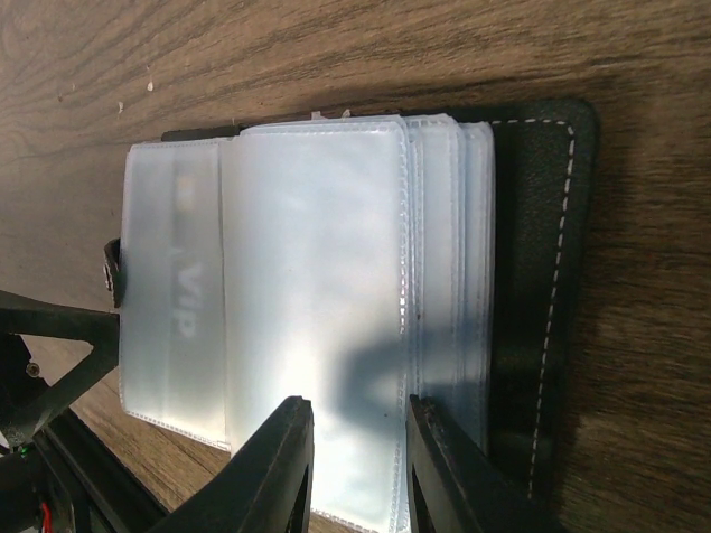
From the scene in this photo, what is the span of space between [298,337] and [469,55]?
72mm

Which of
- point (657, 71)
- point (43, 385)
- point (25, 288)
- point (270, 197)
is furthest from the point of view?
point (25, 288)

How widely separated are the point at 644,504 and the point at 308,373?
70 millimetres

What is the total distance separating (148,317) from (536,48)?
0.459ft

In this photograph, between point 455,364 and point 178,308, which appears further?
point 178,308

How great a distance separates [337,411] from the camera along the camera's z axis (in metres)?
0.10

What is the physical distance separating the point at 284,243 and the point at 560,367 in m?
0.06

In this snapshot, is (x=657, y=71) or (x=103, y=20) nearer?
(x=657, y=71)

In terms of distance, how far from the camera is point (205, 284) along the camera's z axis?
0.454ft

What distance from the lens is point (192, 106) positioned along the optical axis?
0.16 meters

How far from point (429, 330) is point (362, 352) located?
1.7cm

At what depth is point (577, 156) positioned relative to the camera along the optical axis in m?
0.07

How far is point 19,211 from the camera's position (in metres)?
0.36

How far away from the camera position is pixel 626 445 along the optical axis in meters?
0.07

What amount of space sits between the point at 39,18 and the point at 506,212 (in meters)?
0.33

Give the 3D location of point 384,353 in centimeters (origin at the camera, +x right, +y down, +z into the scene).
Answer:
(0.6, 1.8, 9.1)

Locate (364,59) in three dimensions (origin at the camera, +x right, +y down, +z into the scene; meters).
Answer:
(0.002, -0.049, 0.104)

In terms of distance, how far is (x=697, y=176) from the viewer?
65 millimetres

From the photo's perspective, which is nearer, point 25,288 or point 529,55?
point 529,55

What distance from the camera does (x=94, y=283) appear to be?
0.25m

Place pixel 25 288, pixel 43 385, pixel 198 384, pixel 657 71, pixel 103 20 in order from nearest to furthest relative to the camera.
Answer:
pixel 657 71, pixel 198 384, pixel 43 385, pixel 103 20, pixel 25 288

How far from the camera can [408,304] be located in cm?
8.5

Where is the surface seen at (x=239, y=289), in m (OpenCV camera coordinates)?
(-0.031, 0.006, 0.115)
